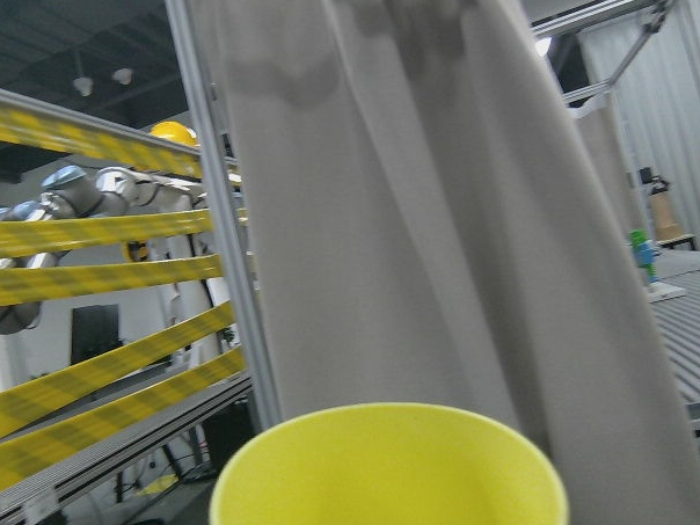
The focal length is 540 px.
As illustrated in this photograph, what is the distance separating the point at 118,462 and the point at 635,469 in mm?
1221

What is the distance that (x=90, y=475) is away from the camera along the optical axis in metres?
1.285

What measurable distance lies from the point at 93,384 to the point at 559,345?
119.4 centimetres

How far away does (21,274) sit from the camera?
1265mm

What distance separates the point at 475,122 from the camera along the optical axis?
2.436ft

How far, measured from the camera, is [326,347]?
81.6 cm

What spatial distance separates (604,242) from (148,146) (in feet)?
5.342

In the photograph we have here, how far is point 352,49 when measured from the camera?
74.4 cm

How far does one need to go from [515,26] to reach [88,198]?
1.476 metres

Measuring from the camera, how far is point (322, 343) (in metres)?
0.816

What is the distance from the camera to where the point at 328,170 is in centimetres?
83.5

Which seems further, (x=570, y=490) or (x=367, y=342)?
(x=367, y=342)

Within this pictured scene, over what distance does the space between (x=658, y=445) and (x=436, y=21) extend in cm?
62.8

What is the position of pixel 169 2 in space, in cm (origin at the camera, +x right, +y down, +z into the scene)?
(-30.1, -43.4, 89.0)

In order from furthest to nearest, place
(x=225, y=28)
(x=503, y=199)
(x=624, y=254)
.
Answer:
(x=225, y=28), (x=503, y=199), (x=624, y=254)

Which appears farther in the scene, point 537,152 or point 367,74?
point 367,74

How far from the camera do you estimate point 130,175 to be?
1901 millimetres

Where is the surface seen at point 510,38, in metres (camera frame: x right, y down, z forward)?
(0.198, -0.276, 0.664)

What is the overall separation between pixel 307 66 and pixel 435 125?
0.232 meters

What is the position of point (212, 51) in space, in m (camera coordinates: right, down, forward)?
(-0.220, -0.339, 0.858)

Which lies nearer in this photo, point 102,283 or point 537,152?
point 537,152

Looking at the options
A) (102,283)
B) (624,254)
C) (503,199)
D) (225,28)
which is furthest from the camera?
(102,283)

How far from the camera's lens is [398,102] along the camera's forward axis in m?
0.737
